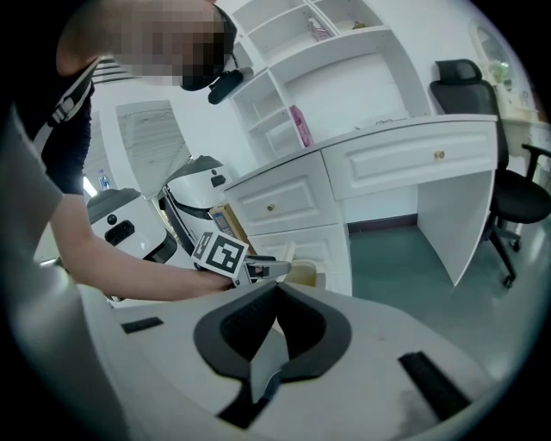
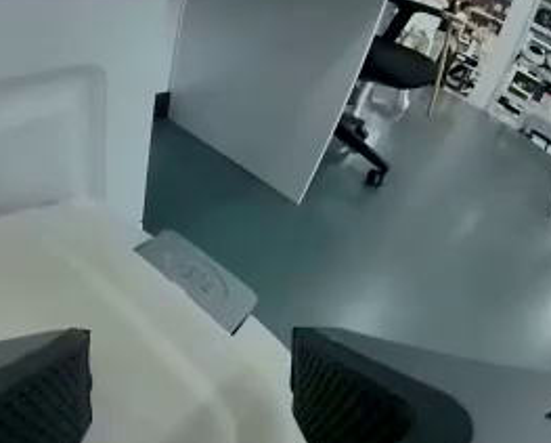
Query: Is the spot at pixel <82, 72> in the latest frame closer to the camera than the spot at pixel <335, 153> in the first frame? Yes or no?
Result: Yes.
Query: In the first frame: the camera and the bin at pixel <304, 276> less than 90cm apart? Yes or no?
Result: Yes.
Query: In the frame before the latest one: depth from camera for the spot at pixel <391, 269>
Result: 62.5cm.
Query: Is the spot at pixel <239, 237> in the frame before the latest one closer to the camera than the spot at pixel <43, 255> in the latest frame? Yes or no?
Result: No.
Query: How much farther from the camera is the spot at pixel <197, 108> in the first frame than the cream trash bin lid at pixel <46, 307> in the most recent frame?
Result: 96.3cm.
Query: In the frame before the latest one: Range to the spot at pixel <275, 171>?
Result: 37.2cm.
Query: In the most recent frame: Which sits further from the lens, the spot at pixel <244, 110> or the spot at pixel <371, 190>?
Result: The spot at pixel <371, 190>.
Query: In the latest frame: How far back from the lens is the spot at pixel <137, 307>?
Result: 11.6cm.
